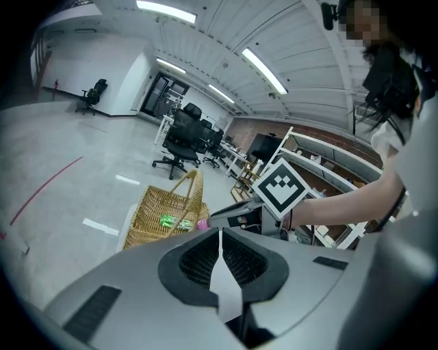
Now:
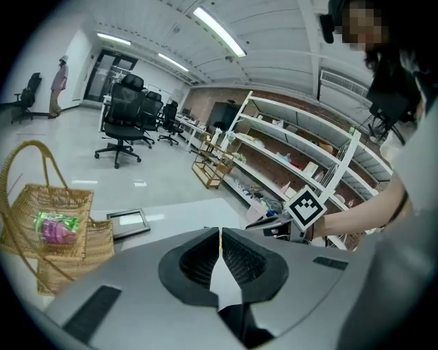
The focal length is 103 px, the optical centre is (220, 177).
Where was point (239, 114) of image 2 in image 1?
[280, 148]
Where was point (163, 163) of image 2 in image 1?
[207, 183]
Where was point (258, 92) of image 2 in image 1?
[297, 127]
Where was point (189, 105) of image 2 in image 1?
[232, 133]
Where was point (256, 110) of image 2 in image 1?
[295, 144]
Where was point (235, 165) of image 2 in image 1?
hidden
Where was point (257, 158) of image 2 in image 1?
hidden
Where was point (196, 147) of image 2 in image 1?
[235, 173]
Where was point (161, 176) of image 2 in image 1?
[206, 194]
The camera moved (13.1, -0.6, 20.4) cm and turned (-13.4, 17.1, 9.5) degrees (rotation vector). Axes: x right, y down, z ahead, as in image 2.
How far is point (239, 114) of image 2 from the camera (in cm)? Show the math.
In image 1: (280, 148)
Lens distortion: too large to triangulate
Estimated depth: about 184.7 cm
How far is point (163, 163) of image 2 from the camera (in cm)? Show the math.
In image 1: (207, 183)
Lens distortion: small
Corrected for the turn = (207, 183) rotated by (13.4, -17.1, -9.5) degrees = (172, 163)
Parallax in x = 172 - 163 = 9 px, too small to triangulate
Estimated depth: about 168.5 cm
